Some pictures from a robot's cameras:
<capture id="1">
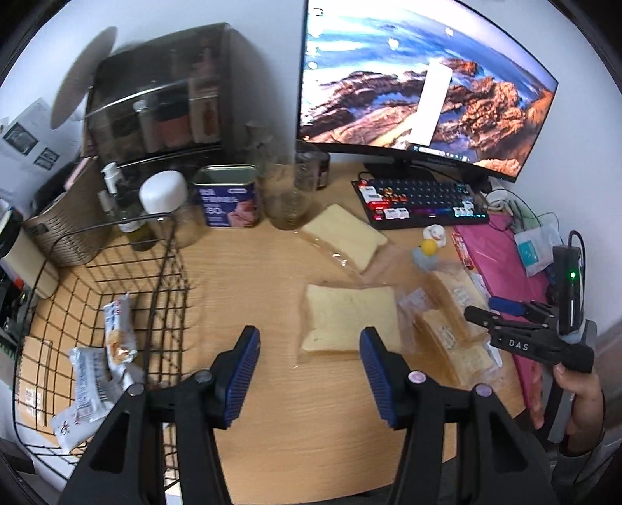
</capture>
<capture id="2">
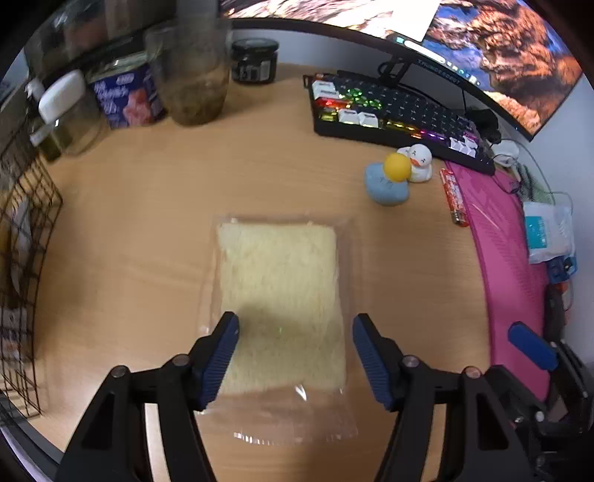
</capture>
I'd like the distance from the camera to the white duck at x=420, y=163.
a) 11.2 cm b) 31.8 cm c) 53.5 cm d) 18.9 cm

d

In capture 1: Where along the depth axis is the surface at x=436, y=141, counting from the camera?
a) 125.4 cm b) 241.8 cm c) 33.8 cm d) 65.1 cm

c

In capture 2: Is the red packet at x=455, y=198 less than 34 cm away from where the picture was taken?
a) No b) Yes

b

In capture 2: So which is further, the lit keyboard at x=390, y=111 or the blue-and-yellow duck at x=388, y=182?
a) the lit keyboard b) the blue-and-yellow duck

a

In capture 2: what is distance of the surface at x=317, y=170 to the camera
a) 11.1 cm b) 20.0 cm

b

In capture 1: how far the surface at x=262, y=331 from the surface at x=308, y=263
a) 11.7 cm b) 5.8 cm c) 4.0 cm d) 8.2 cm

a

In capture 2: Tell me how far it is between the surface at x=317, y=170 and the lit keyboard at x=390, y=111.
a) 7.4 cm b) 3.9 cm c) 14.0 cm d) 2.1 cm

c

